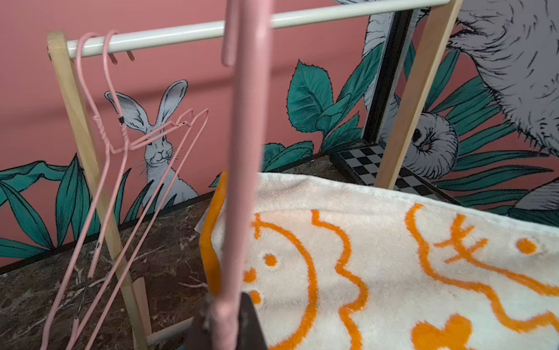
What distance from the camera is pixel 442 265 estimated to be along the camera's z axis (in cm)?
22.3

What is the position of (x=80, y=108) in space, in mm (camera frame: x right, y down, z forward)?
(-162, -50, 214)

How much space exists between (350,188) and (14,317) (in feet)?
1.951

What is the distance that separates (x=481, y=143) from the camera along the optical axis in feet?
2.656

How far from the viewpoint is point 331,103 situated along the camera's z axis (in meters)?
0.883

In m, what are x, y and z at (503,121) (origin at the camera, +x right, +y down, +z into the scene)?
(0.475, -0.118, 0.761)

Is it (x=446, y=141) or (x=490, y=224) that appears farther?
(x=446, y=141)

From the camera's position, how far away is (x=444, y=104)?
854mm

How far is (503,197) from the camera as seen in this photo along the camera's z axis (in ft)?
2.661

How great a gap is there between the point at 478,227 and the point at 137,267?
0.544 meters

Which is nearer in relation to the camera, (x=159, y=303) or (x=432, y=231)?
(x=432, y=231)

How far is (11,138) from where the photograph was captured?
1.424 feet

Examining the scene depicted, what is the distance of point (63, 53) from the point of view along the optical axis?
0.606 ft

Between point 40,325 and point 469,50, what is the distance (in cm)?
102.5

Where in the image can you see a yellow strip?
[205,239]

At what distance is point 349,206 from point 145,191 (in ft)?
1.810

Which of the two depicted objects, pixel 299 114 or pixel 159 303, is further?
pixel 299 114

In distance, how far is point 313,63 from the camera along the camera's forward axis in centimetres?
76.9
